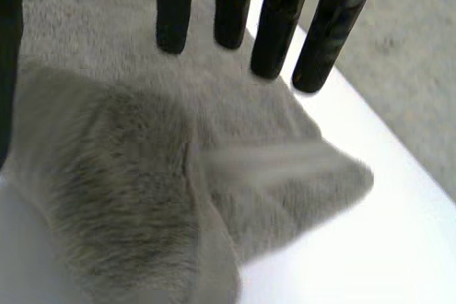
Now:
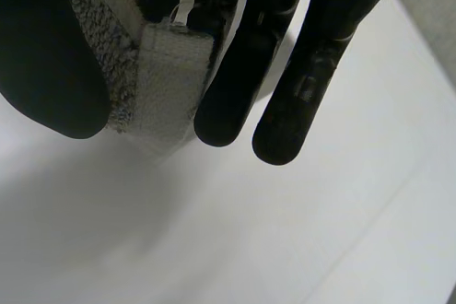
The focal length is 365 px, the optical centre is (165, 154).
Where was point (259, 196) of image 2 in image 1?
out of view
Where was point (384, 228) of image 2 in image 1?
out of view
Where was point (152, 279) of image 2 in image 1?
out of view
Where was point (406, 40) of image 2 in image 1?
[414, 174]
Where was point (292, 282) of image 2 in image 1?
out of view
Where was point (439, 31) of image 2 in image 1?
[443, 163]
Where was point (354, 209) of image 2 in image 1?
out of view
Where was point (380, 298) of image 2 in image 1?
out of view
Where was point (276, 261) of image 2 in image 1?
out of view
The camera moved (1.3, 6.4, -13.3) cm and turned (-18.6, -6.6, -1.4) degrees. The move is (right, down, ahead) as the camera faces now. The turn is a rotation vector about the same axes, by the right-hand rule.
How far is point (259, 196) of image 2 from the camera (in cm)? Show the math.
Match in image 1: out of view, so can't triangulate
Estimated depth ≈ 30.1 cm
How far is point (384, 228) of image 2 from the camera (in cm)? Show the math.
Match in image 1: out of view, so can't triangulate
Estimated depth ≈ 38.3 cm
